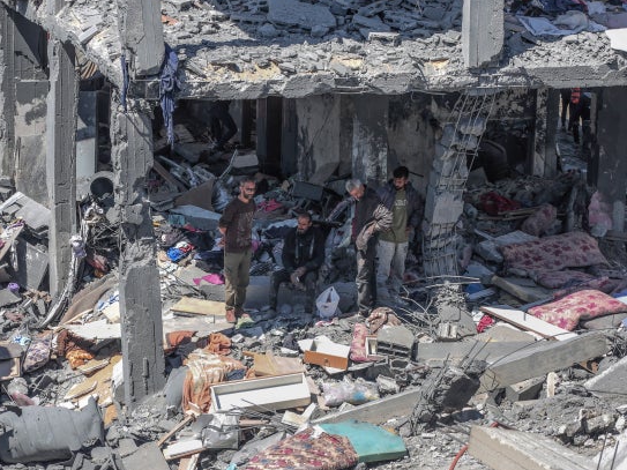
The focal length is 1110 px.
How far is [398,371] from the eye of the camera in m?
12.0

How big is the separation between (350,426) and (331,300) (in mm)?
2680

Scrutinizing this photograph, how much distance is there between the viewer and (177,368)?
40.0 ft

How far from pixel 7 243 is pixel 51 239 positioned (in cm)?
78

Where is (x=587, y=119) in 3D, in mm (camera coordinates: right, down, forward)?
(5424, -2288, 21930)

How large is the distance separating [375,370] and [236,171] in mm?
7940

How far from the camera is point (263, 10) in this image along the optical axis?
13.8 meters

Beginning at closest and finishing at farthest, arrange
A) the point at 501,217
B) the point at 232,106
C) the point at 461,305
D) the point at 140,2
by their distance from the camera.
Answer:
1. the point at 140,2
2. the point at 461,305
3. the point at 501,217
4. the point at 232,106

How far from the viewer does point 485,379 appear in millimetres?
11753

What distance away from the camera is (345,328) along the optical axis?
1307cm

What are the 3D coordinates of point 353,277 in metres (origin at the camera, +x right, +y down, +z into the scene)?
(0.52, 0.55, 14.26)

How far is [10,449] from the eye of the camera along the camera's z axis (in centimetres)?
1119

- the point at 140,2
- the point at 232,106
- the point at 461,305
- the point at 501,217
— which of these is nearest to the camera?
the point at 140,2

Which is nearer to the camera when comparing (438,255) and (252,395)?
(252,395)

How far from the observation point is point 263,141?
19733 millimetres

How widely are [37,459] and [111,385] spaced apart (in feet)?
5.39

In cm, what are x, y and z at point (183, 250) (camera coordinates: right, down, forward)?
(-186, 21, 1582)

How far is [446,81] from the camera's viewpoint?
12580 millimetres

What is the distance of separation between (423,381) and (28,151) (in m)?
9.97

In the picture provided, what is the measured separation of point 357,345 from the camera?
12.5m

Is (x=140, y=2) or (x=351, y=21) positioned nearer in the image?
(x=140, y=2)

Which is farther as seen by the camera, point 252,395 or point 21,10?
point 21,10

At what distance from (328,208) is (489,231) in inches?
93.8
